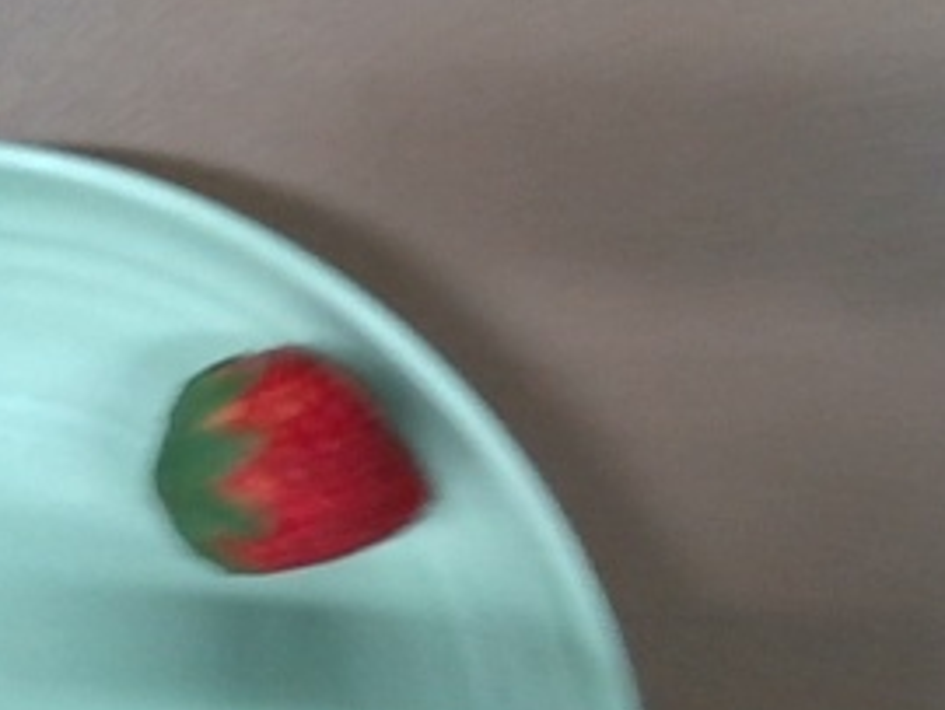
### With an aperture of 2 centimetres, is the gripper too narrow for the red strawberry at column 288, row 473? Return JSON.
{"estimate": true}

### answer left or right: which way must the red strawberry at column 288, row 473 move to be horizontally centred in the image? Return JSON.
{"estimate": "right"}

